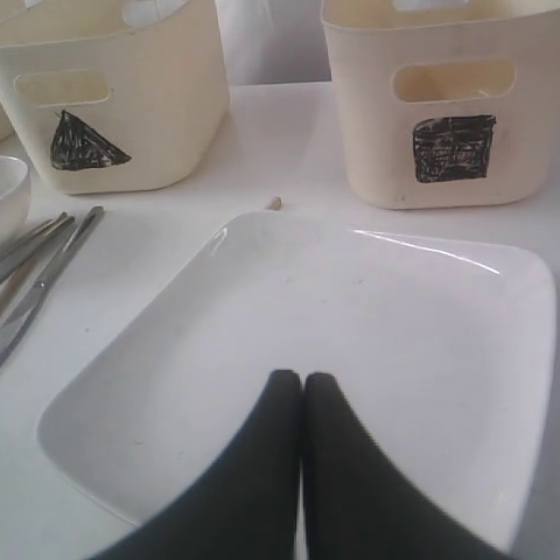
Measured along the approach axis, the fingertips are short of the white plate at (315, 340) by 8.1 inches.
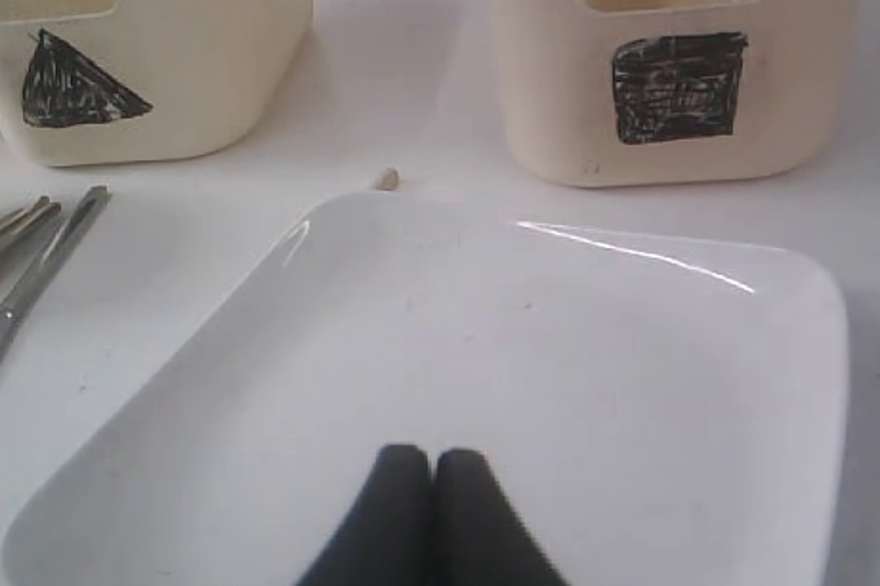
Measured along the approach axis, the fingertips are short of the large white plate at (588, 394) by 7.8 inches.
